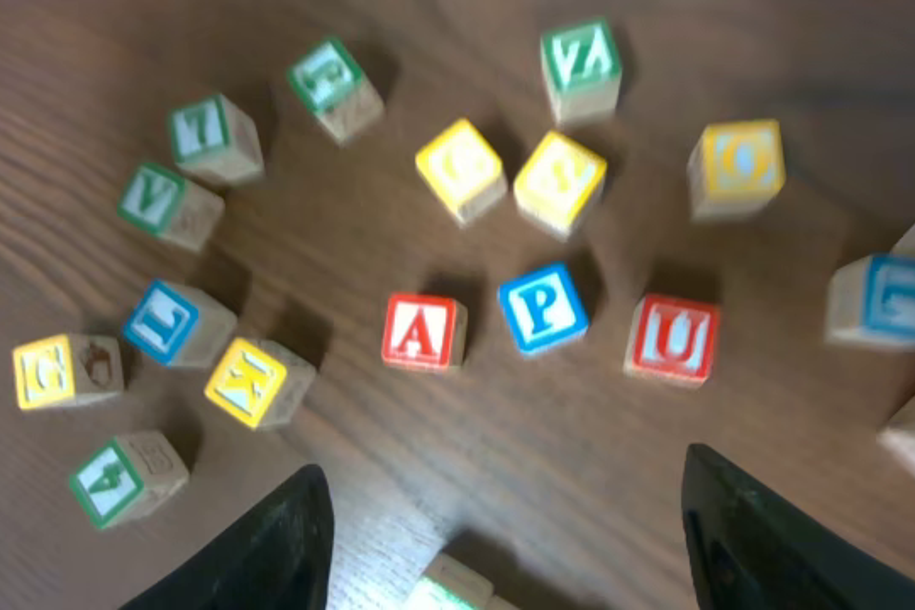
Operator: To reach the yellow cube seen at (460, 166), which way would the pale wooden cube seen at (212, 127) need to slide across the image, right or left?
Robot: Right
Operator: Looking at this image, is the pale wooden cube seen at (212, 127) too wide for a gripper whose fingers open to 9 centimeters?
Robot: No
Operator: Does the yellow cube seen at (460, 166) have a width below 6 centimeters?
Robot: Yes
